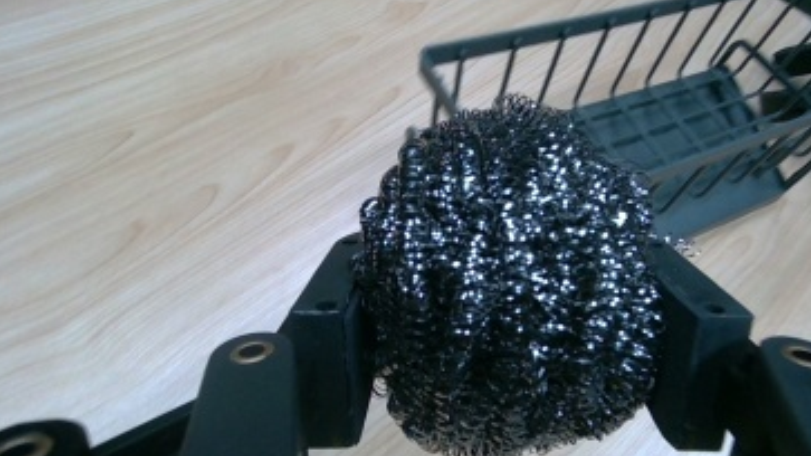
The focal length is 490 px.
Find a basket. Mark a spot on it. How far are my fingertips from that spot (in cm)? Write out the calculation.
Where the fingertips would meet: pixel (490, 271), depth ≈ 11.4 cm
Basket: pixel (711, 81), depth ≈ 30.8 cm
Forward = object depth − fingertip depth = 30.8 − 11.4 = 19.4 cm
Right of the fingertips ≈ 15.8 cm
Down from the fingertips ≈ -10.9 cm
Total distance = √(forward² + right² + down²) = √(19.4² + 15.8² + (-10.9)²) = 27.3 cm
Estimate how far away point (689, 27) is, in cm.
41.5
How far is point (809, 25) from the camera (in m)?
0.44
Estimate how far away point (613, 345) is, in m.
0.07
